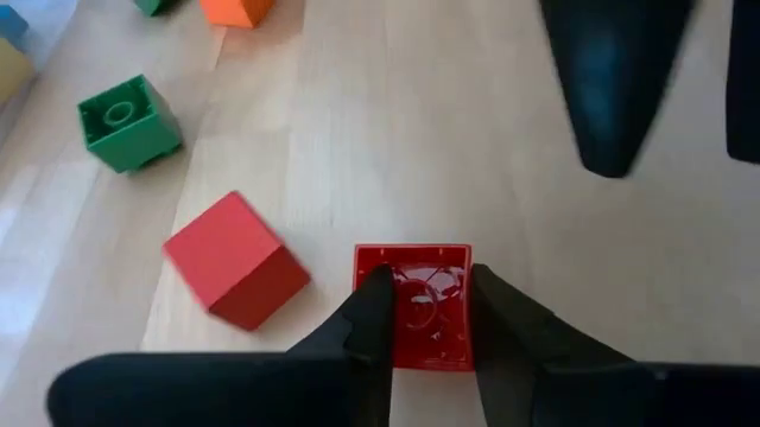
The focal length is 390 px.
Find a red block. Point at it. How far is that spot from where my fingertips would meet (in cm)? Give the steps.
Where the fingertips would meet: at (419, 284), depth ≈ 11.0 cm
Red block: at (241, 271), depth ≈ 11.3 cm
Ahead = object depth - fingertip depth = 11.3 - 11.0 = 0.3 cm
Right of the fingertips ≈ -5.2 cm
Down from the fingertips ≈ -0.3 cm
Total distance = √(ahead² + right² + down²) = √(0.3² + (-5.2)² + (-0.3)²) = 5.2 cm
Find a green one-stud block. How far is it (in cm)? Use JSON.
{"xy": [131, 126], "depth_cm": 16.0}
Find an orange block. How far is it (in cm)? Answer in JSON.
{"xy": [241, 17], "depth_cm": 21.6}
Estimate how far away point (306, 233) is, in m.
0.150
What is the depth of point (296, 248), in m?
0.148
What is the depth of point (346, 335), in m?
0.066
